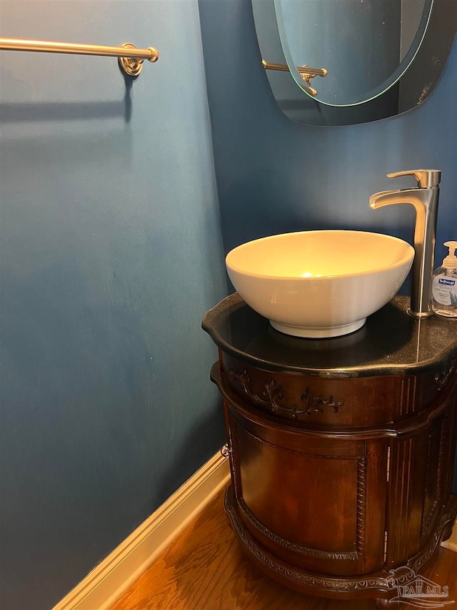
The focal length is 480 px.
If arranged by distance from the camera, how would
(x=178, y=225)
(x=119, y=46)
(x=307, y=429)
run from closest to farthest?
(x=307, y=429) → (x=119, y=46) → (x=178, y=225)

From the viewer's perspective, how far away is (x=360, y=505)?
983mm

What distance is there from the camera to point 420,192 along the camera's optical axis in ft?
3.21

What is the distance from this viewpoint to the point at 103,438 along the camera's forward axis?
124 centimetres

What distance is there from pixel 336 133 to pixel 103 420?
0.93 m

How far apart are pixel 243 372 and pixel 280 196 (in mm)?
574

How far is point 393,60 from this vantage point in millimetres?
1062

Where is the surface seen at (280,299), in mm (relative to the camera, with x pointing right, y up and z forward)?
(96, 9, 890)

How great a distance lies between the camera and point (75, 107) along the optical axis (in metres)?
1.05

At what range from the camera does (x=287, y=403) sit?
0.95 m

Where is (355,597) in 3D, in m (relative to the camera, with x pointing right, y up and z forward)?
(0.27, -0.63, 1.04)

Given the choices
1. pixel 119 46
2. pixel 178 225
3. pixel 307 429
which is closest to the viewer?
pixel 307 429

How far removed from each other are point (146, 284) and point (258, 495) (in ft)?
1.96

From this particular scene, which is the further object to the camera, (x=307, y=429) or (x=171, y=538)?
(x=171, y=538)

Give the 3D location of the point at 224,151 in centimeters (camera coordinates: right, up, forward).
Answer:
(-1, 45, 141)

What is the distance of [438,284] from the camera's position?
41.4 inches

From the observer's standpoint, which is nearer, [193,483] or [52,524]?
[52,524]

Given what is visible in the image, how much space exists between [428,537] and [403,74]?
41.2 inches

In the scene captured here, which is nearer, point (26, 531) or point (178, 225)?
point (26, 531)

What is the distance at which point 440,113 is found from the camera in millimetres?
1036

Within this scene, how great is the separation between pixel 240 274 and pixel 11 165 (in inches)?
20.0

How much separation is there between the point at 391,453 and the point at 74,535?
2.65 feet

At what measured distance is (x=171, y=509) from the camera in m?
1.49
